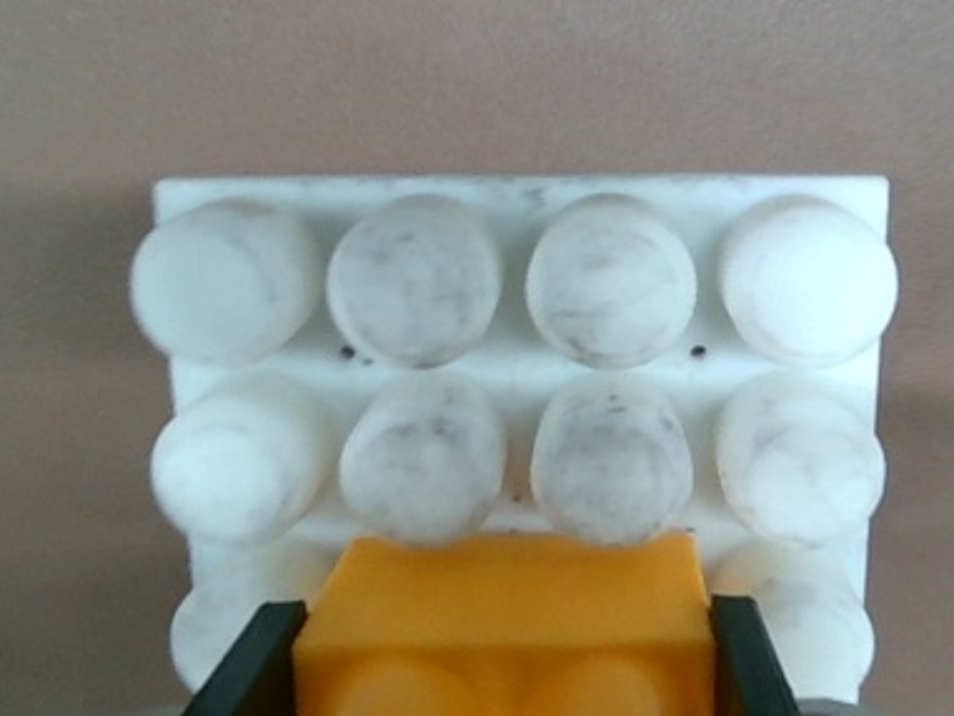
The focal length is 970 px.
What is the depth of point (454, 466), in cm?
15.4
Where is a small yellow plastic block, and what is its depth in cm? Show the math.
Location: (517, 682)
Endpoints: (299, 699), (709, 699)
Size in the image = 709 - 299 = 410 px
Physical size ≈ 5.8 cm
Distance from the camera = focal length * physical size / size in the image = 970 * 5.8 / 410 = 13.7 cm
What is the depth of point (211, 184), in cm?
17.0
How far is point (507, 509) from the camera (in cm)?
17.1
